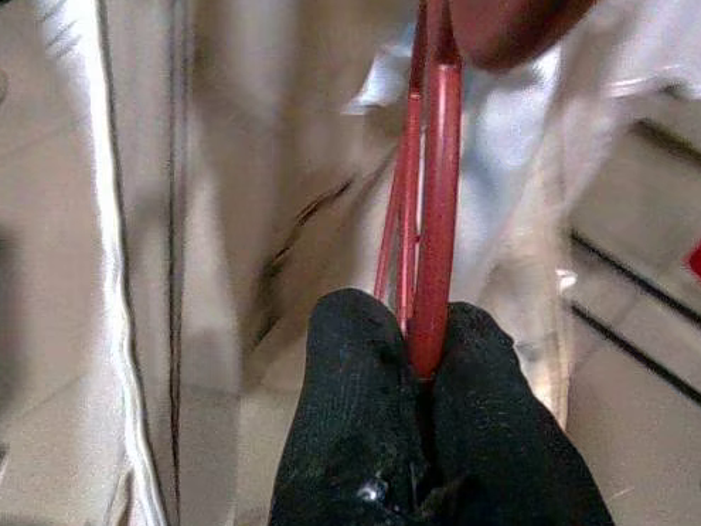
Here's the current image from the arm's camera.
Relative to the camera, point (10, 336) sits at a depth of 941 mm.
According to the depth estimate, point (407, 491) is 60 mm from the camera.
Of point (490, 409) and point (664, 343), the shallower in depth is point (490, 409).
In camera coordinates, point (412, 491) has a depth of 61 mm.
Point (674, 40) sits 569 mm from the camera.
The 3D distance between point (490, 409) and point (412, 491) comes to 14 mm.
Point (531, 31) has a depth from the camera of 58 mm.
